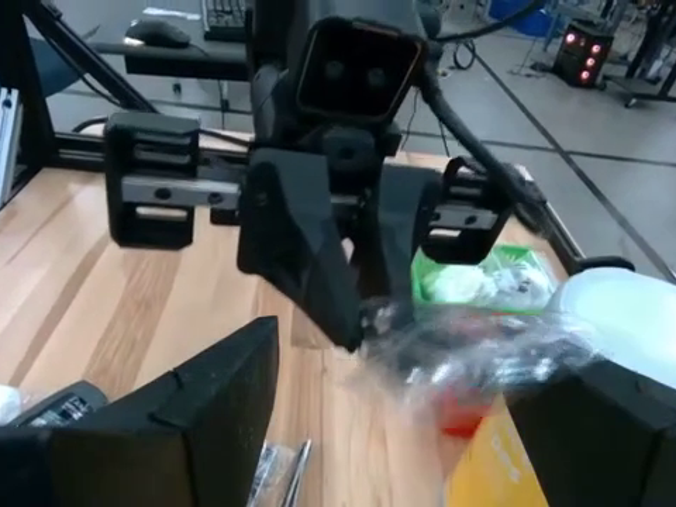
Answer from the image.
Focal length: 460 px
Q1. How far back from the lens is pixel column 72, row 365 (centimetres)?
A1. It's roughly 40.1 cm from the lens.

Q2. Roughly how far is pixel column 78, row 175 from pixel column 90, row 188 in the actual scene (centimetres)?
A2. They're about 4.1 cm apart.

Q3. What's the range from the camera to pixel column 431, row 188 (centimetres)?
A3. It's 19.5 cm away.

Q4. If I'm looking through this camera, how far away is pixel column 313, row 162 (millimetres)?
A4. The depth is 177 mm.

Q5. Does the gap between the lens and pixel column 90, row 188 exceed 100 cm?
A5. no

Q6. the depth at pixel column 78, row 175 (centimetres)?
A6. It's 64.0 cm away.

